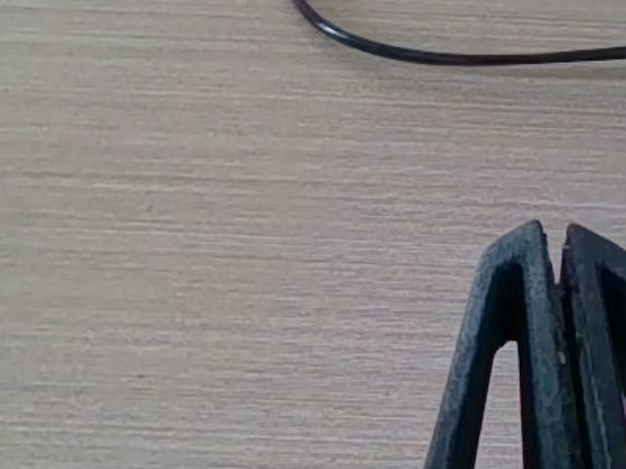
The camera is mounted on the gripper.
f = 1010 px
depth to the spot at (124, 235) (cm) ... 32
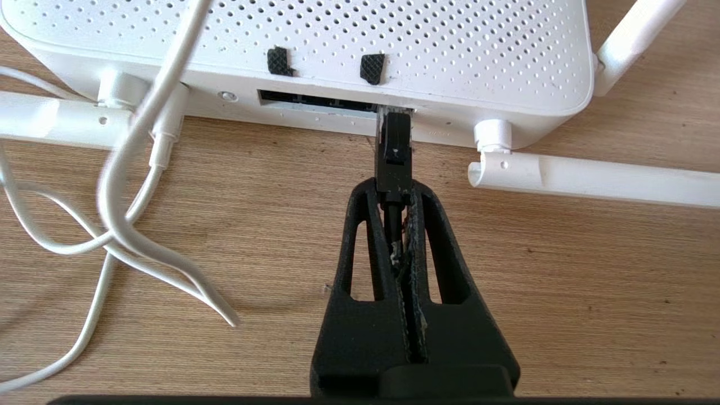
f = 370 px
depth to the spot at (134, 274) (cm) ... 13
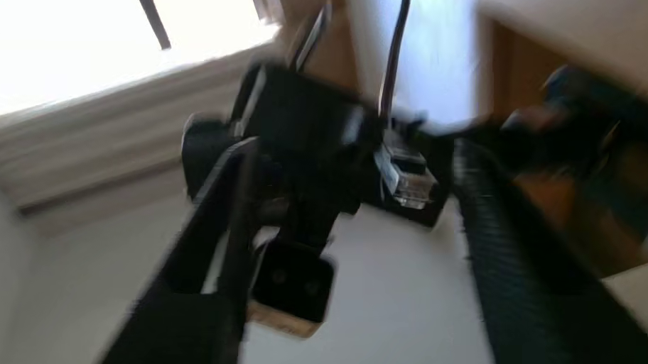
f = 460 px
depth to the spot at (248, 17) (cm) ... 254
